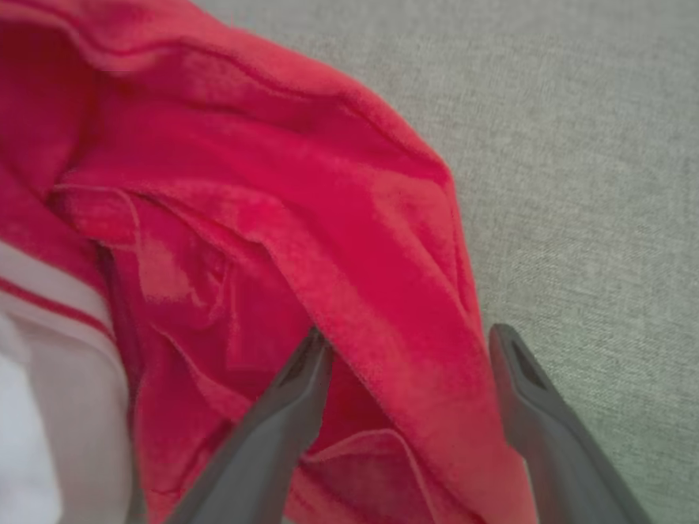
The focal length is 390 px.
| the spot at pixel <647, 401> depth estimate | 10.8 cm |
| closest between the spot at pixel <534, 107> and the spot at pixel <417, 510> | the spot at pixel <417, 510> |
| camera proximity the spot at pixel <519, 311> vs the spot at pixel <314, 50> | the spot at pixel <519, 311> |
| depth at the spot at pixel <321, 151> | 11.7 cm |
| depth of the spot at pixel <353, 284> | 10.1 cm |
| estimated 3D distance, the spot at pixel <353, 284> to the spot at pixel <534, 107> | 10.5 cm |
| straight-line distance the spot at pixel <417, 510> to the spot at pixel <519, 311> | 6.5 cm |
